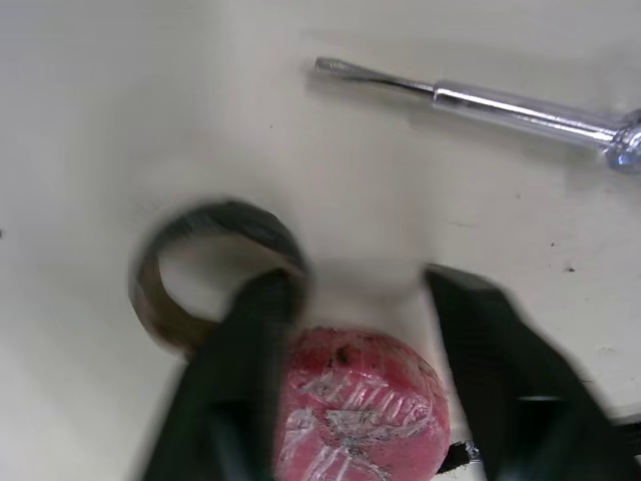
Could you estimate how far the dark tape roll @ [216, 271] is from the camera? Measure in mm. 98
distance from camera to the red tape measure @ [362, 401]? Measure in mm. 94
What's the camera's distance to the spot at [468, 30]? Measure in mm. 73
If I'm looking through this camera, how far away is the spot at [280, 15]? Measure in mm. 76
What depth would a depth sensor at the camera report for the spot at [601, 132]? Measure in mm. 77
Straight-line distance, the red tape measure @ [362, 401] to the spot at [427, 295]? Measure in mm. 30
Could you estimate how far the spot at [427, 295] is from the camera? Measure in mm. 99
